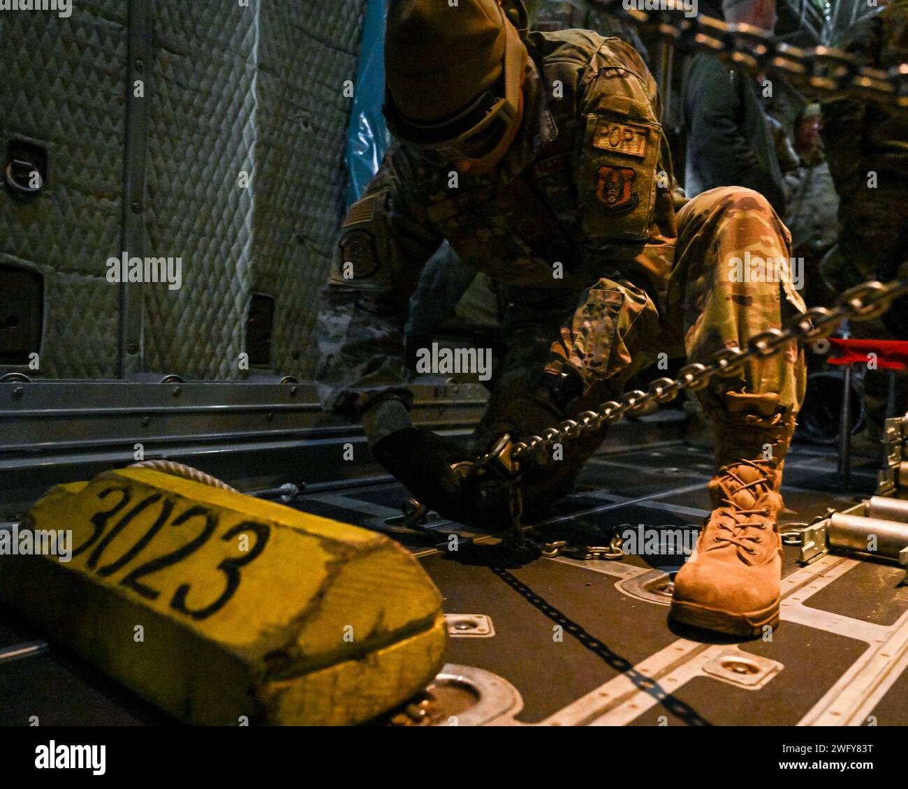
**Question:** Report the depth value at the black glove at pixel (427, 469). (Unit: feet)
**Answer:** about 3.9 feet

**Question:** what depth is the tan combat boot at
(Unit: feet)
**Answer:** about 3.3 feet

**Question:** Is the camouflage uniform at pixel (574, 226) less than 2 feet away from where the picture was taken? Write 1 for yes and 0 for no.
**Answer:** 0

**Question:** At what distance from the camera does the spot at (906, 482) appear? (Unit: feet)
**Answer:** about 4.5 feet

**Question:** The spot at (131, 10) is how far from the camera? (Unit: feet)
**Answer:** about 4.8 feet

